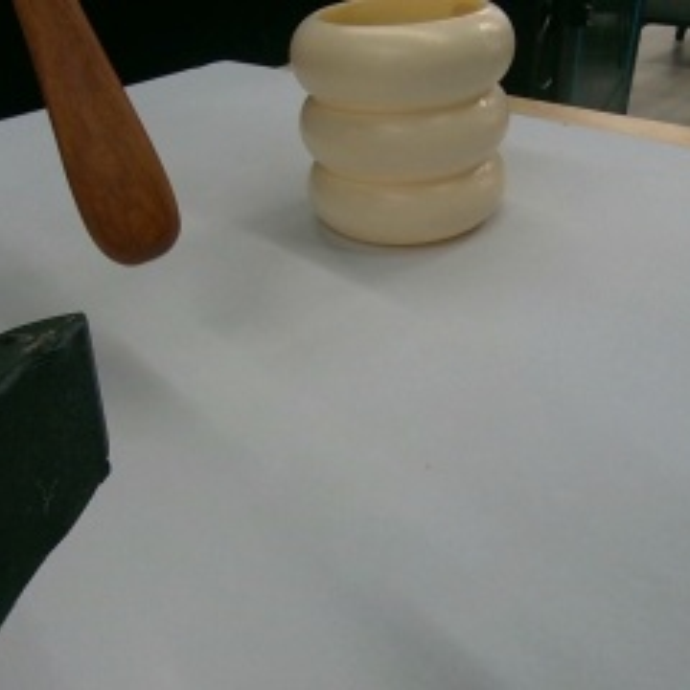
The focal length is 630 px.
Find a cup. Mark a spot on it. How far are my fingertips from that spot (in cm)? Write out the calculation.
Where the fingertips would meet: at (416, 381), depth ~ 11.2 cm
Cup: at (403, 119), depth ~ 27.0 cm
Forward = object depth - fingertip depth = 27.0 - 11.2 = 15.8 cm
Right of the fingertips ~ 0.7 cm
Down from the fingertips ~ -10.4 cm
Straight-line distance = sqrt(forward**2 + right**2 + down**2) = sqrt(15.8**2 + 0.7**2 + (-10.4)**2) = 18.9 cm
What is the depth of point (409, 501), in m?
0.186
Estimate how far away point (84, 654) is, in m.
0.155
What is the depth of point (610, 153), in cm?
39.0
